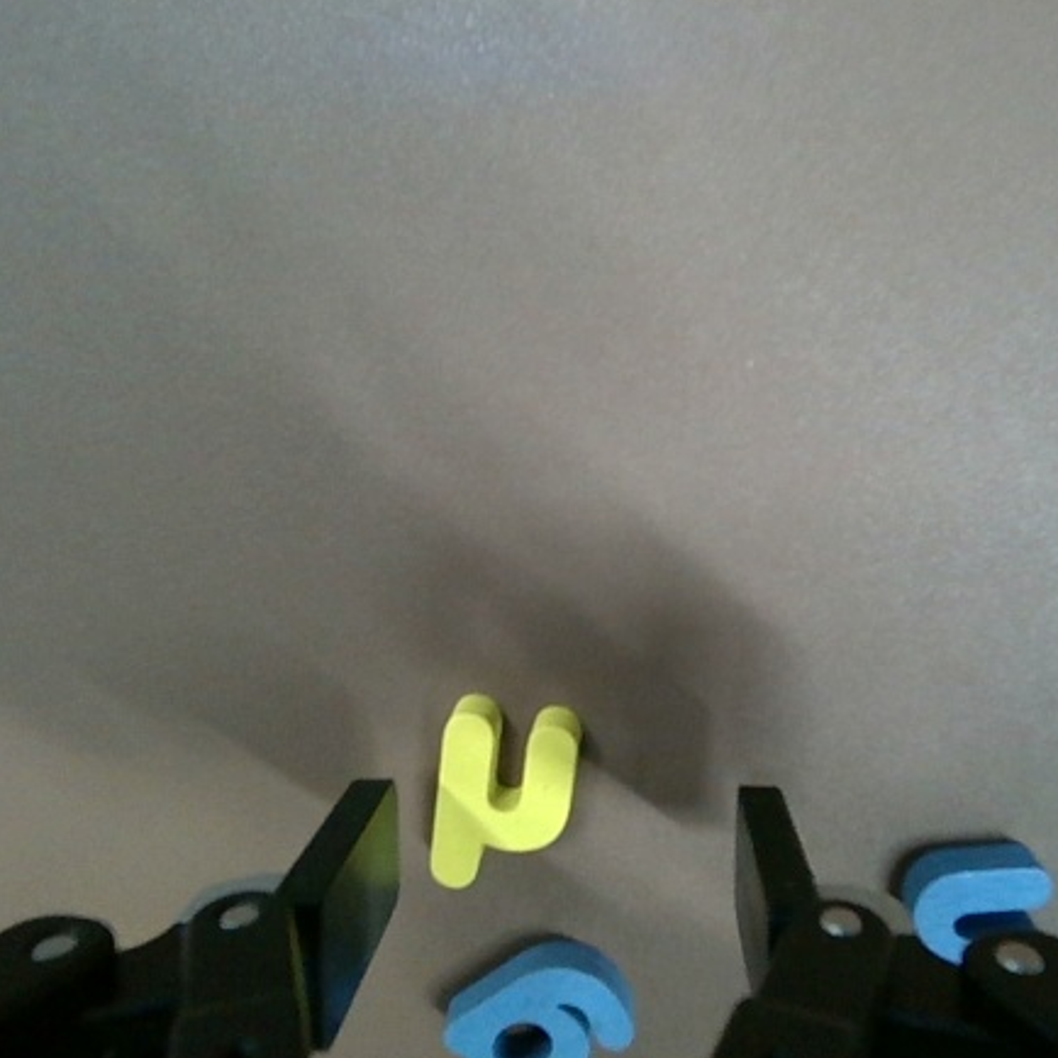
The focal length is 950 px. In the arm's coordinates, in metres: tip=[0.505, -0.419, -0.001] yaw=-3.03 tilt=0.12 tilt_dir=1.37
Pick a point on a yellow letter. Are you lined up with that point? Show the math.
Yellow letter: pixel (479, 817)
Where the gripper would land: (569, 835)
Offset right in the picture ~ -0.015 m
Offset up in the picture ~ 0.008 m
Picture right, in the arm's axes = (cos(yaw), sin(yaw)) = (cos(-3.03), sin(-3.03)) = (-0.994, -0.111)
Picture up, in the arm's axes = (-sin(yaw), cos(yaw)) = (0.111, -0.994)
Move = offset right * picture right + offset up * picture up = -0.015 * (-0.994, -0.111) + 0.008 * (0.111, -0.994) = (0.016, -0.006) m
New position = tip + move = (0.505, -0.419) + (0.016, -0.006) = (0.521, -0.425) m
Length of the move = sqrt(0.016**2 + (-0.006)**2) = 0.017 m
Lined up (within 0.02 m)? 0.017 < 0.02, so yes
